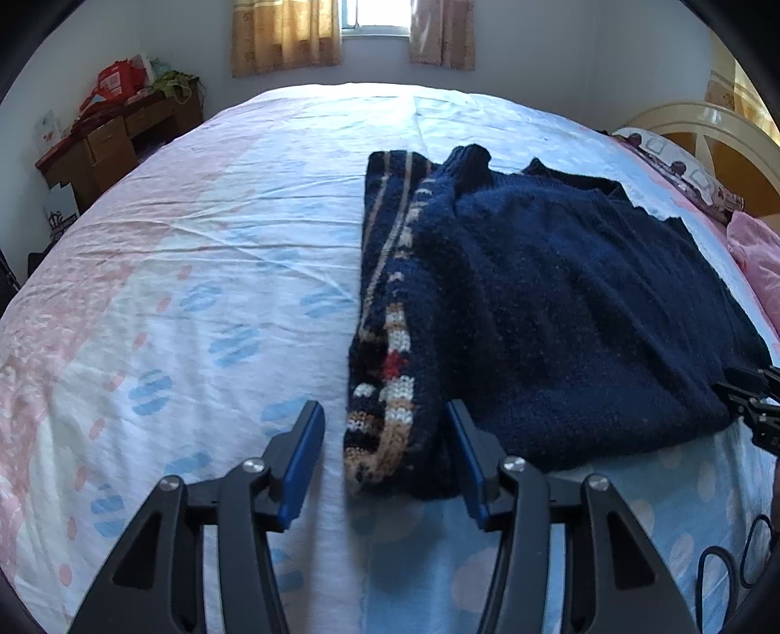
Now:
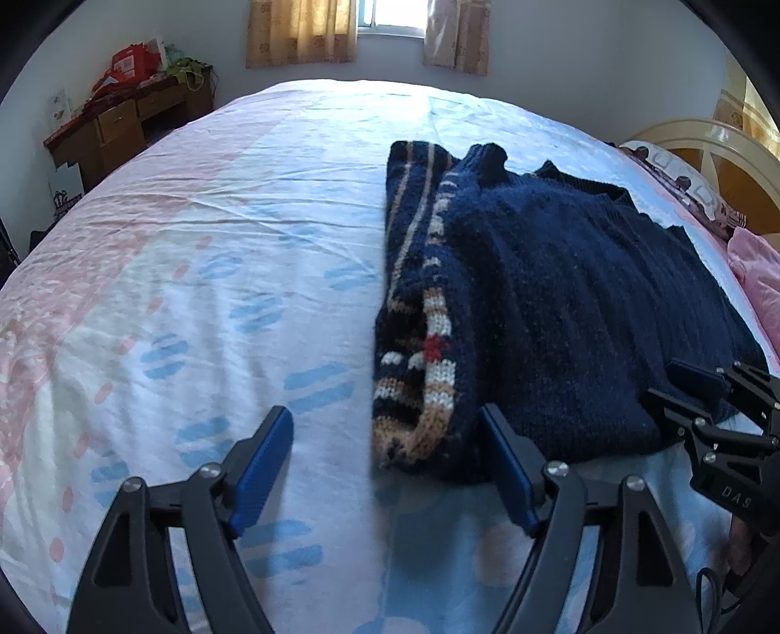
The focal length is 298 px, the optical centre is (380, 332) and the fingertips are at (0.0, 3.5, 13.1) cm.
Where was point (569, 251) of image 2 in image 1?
[550, 251]
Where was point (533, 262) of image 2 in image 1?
[509, 266]
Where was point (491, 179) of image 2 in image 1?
[471, 182]
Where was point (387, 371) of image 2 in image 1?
[358, 404]
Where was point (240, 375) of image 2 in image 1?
[219, 410]
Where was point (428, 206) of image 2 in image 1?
[403, 220]
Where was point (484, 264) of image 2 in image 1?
[454, 272]
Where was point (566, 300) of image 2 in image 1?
[544, 302]
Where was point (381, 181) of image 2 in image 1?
[360, 194]
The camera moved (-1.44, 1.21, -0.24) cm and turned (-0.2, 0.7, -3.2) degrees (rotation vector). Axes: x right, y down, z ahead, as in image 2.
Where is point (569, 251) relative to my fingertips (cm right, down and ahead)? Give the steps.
In image 1: (550, 251)
Lens distortion: too large to triangulate
Depth by eye ≈ 17.4 cm
Right of the camera ≈ 13.3 cm
Down from the camera ≈ -5.7 cm
Offset = (right, down, depth) − fingertips = (13.3, -5.7, 17.4) − (0.0, 3.5, 13.1) = (13.3, -9.2, 4.3) cm
Between the fingers? no
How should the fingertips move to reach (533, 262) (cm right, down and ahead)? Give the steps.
In image 1: (509, 266)
Lens distortion: too large to triangulate
Depth by eye ≈ 15.8 cm
Right of the camera ≈ 9.1 cm
Down from the camera ≈ -4.2 cm
Offset = (right, down, depth) − fingertips = (9.1, -4.2, 15.8) − (0.0, 3.5, 13.1) = (9.1, -7.7, 2.7) cm
Between the fingers? no
